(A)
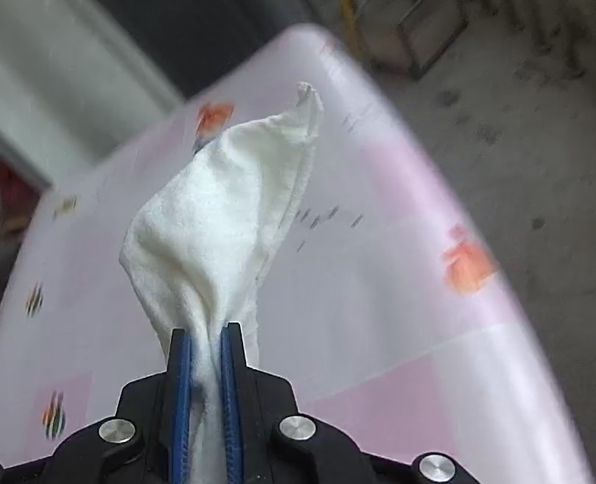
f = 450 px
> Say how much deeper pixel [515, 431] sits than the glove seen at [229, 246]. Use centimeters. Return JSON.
{"answer_cm": 5.2}
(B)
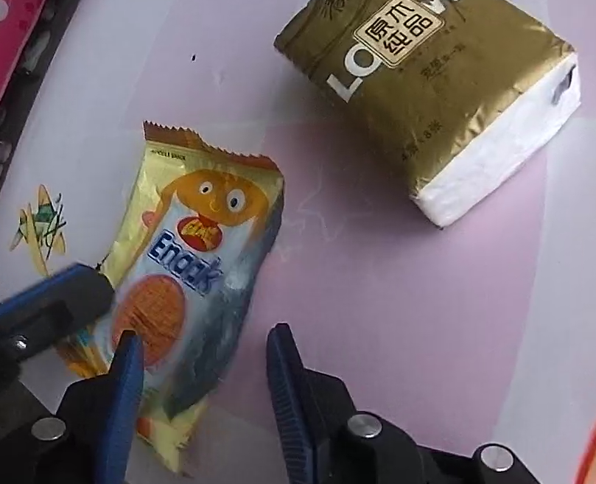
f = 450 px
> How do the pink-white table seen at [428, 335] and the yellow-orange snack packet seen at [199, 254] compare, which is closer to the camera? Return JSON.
{"answer": "pink-white table"}
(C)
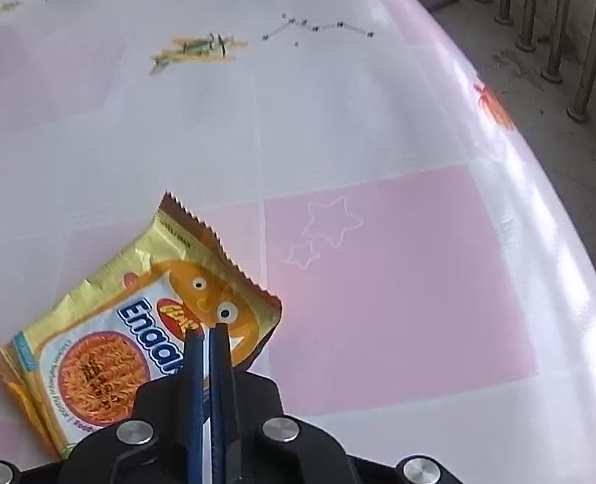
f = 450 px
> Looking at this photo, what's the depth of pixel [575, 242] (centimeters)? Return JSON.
{"answer_cm": 17.4}
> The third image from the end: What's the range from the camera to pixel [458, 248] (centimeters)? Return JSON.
{"answer_cm": 28.2}
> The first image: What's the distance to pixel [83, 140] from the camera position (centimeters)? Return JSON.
{"answer_cm": 100.1}
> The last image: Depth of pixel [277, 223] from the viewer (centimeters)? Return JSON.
{"answer_cm": 19.6}
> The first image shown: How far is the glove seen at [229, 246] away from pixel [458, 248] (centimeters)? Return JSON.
{"answer_cm": 18.9}
